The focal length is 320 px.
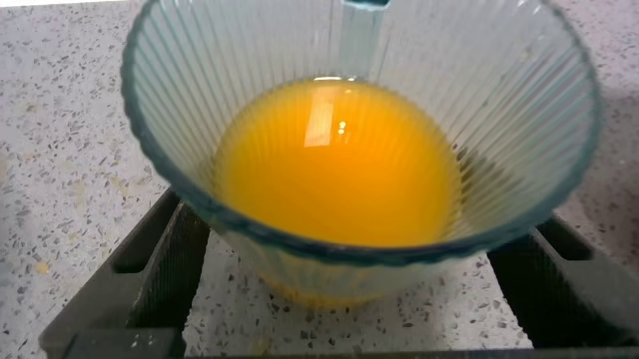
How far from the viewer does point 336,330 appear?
13.4 centimetres

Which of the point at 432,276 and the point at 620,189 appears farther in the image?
the point at 620,189

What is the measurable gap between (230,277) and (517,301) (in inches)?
4.28

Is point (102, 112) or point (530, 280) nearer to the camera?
point (530, 280)

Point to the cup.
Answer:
[359, 140]

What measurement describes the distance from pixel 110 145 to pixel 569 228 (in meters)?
0.204

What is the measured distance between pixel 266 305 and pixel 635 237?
0.181 metres

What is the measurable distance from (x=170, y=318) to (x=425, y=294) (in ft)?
0.350

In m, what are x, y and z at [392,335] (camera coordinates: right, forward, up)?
(0.033, 0.133, -0.065)

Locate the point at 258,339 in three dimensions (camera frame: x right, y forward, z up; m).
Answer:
(-0.023, 0.131, -0.066)

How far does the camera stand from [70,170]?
6.70 inches

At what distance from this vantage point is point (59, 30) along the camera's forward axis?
0.726 ft

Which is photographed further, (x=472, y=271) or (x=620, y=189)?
(x=620, y=189)

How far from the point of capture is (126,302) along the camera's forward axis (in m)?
0.066

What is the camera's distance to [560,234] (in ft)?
0.269

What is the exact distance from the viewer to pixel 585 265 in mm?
74

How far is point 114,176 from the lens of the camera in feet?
0.551

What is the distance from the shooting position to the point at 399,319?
5.36 inches
